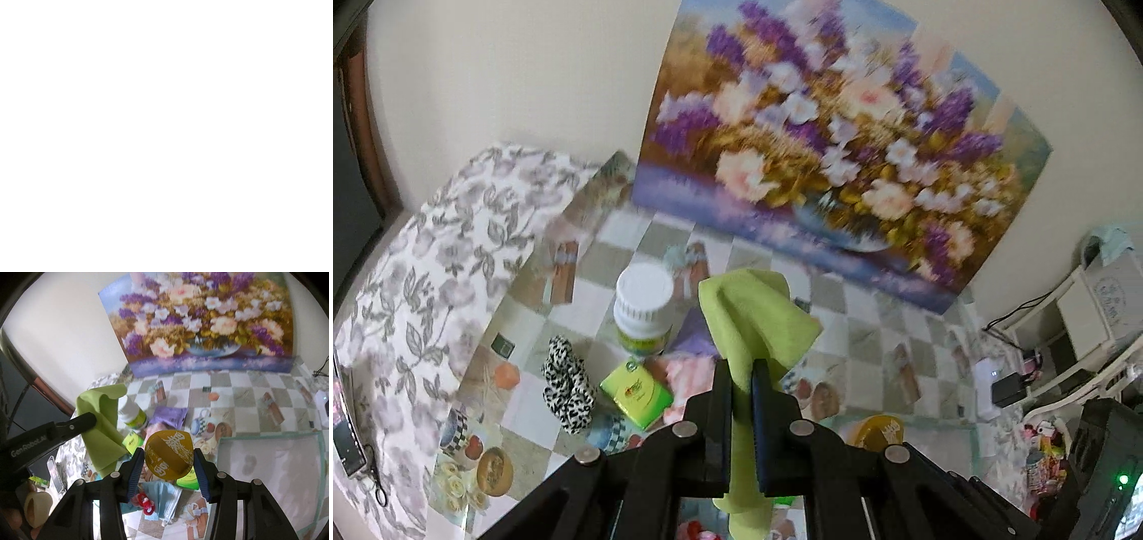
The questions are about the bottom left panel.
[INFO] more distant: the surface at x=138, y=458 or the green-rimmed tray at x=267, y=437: green-rimmed tray at x=267, y=437
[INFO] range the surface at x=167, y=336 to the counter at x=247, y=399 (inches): 11.5
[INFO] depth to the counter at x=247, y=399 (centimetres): 27.9
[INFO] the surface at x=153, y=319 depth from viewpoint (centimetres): 29.5
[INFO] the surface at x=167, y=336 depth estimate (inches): 13.0
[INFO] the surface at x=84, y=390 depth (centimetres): 83.8
